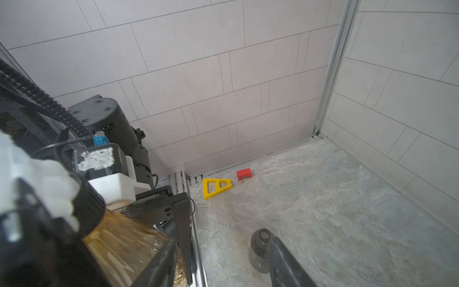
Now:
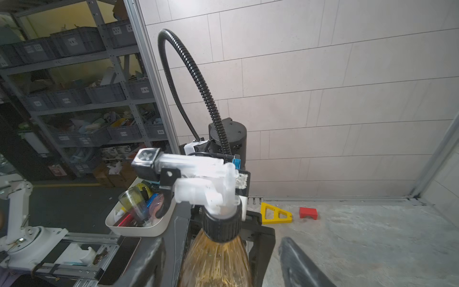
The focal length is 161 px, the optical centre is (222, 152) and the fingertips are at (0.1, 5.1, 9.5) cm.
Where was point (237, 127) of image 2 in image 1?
[106, 103]
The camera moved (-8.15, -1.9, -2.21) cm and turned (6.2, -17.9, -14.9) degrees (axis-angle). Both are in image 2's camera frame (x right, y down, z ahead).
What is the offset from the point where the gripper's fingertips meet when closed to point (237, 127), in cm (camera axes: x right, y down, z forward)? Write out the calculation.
Match in image 1: (106, 103)
Lens distortion: small
Without the rotation = (106, 103) rotated by (-6.2, 17.9, 14.9) degrees = (183, 109)
Disparity in x = 183 − 237 = -54 px
Pixels from centre = 183 − 222 = -39 px
Depth = (focal length × move right − pixels from centre × move ahead) / disparity = (161 × (-8.15) − (-39) × (-2.21)) / (-54) = (-1312.15 − 86.19) / (-54) = -1398.34 / (-54) = 25.9 cm
Right of the camera ≈ 2.5 cm
Down from the camera ≈ -3.7 cm
Offset = (right, down, depth) − fingertips = (2.5, -3.7, 25.9) − (0.1, 5.1, 9.5) = (2.4, -8.8, 16.4) cm
Between the fingers? no
